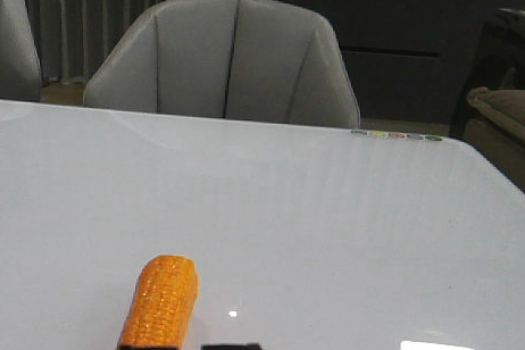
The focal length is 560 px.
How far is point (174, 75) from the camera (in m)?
1.018
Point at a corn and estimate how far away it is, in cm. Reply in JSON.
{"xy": [166, 291], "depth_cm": 37.6}
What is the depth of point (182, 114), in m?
1.033
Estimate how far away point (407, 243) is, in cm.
55.2
